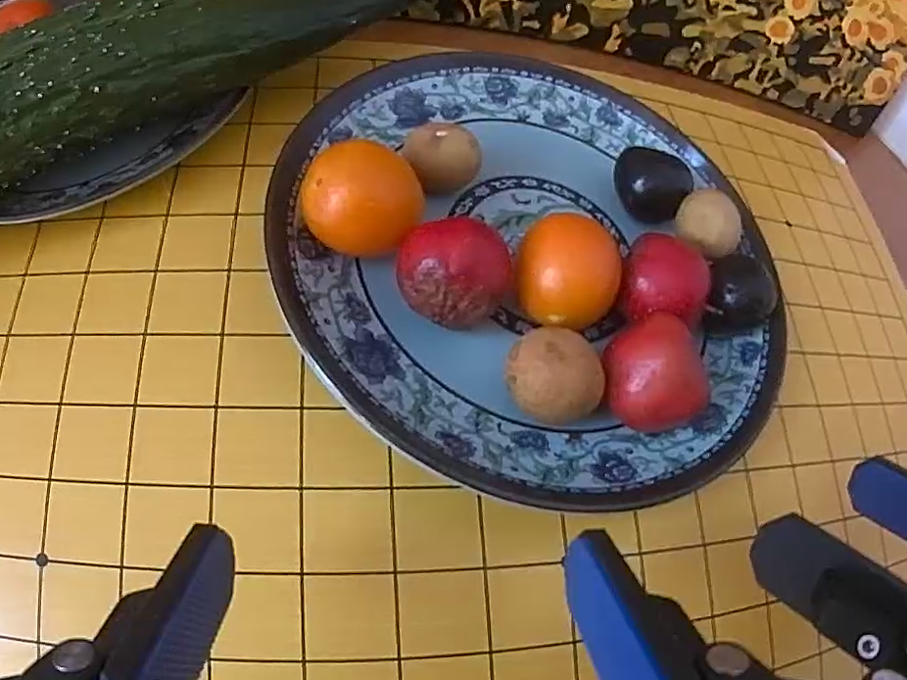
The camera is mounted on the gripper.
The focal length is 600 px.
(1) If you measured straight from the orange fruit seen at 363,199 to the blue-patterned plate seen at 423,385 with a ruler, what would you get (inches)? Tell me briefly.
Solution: Close to 2 in.
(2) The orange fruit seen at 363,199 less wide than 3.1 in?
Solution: Yes.
